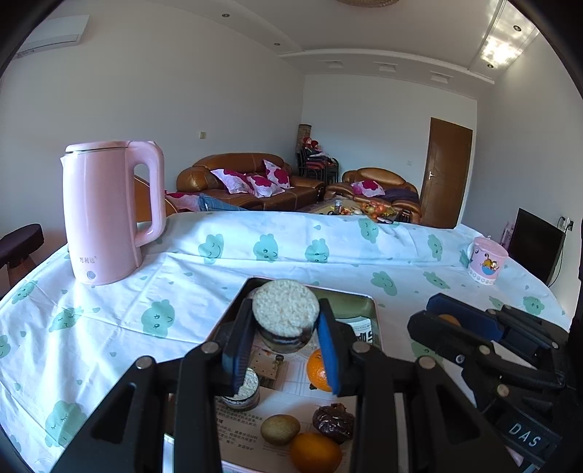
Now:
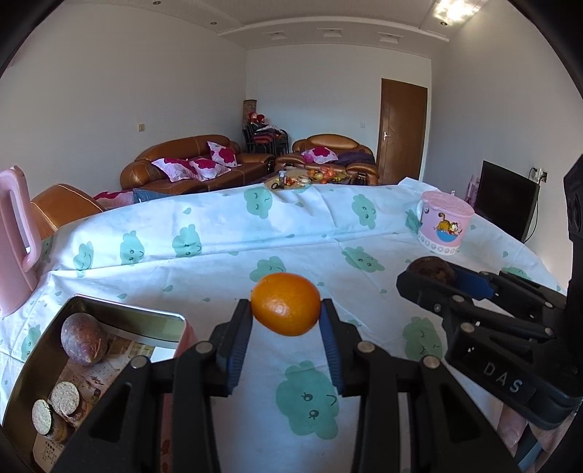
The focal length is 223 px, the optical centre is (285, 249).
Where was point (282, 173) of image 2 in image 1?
[338, 202]
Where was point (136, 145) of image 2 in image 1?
[196, 151]
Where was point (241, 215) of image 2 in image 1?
[357, 238]
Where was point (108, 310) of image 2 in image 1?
hidden
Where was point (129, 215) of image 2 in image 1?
[263, 220]
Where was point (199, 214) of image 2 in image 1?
[327, 231]
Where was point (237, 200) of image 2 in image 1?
[353, 226]
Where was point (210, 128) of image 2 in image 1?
[266, 148]
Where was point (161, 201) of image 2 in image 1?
[290, 214]
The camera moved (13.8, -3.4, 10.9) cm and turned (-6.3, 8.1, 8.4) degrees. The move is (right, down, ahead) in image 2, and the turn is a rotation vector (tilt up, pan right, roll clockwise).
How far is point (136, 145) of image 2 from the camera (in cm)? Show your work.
In image 1: (196, 151)
Lens distortion: too large to triangulate
Estimated depth: about 192.5 cm
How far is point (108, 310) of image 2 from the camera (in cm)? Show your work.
In image 1: hidden, so can't triangulate
Estimated depth: about 15.3 cm
